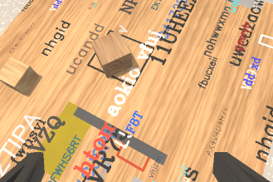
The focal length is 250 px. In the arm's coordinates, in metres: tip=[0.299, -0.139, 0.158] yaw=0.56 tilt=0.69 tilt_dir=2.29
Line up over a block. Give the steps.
Block: pixel (112, 53)
Spot straight below the gripper: (140, 179)
Error right in the image ~ -0.030 m
Error up in the image ~ 0.158 m
Image right, in the arm's axes = (cos(yaw), sin(yaw)) = (cos(0.56), sin(0.56)) = (0.847, 0.531)
Image up, in the arm's axes = (-sin(yaw), cos(yaw)) = (-0.531, 0.847)
Move = error right * image right + error up * image up = -0.030 * (0.847, 0.531) + 0.158 * (-0.531, 0.847) = (-0.109, 0.118) m
Goal = tip + move = (0.299, -0.139) + (-0.109, 0.118) = (0.190, -0.021) m
Length of the move = sqrt((-0.109)**2 + 0.118**2) = 0.161 m
Lined up to begin with (within 0.02 m)? 0.161 >= 0.02, so no
